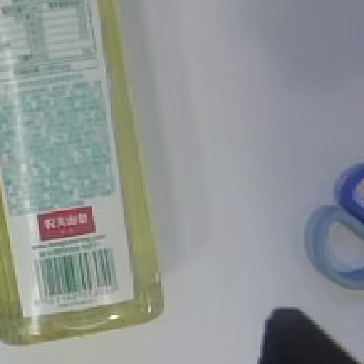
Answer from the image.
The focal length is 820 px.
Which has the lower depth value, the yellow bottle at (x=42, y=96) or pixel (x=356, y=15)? the yellow bottle at (x=42, y=96)
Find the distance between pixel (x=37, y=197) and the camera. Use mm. around 262 millimeters
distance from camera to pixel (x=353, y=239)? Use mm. around 348 millimeters
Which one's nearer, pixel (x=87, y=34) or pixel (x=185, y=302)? pixel (x=87, y=34)
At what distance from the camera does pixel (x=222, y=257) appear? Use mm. around 337 millimeters
